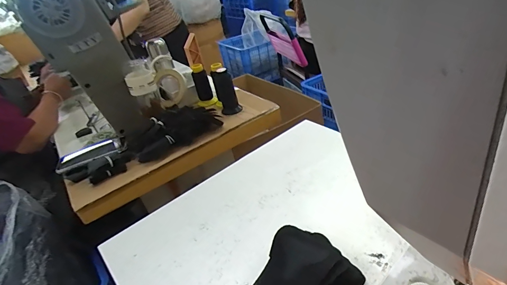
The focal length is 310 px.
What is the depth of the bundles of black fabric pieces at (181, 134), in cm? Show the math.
Endpoints: (130, 150), (213, 109)
Real size ~ 23.5 cm
Size in pixels = sqrt((213 - 130)**2 + (150 - 109)**2) = 93 px
Distance from the camera = focal length * real size / size in pixels = 310 * 23.5 / 93 = 78.3 cm
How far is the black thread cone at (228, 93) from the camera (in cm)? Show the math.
Endpoints: (218, 67), (233, 114)
Real size ~ 14.2 cm
Size in pixels = sqrt((233 - 218)**2 + (114 - 67)**2) = 49 px
Distance from the camera = focal length * real size / size in pixels = 310 * 14.2 / 49 = 89.8 cm
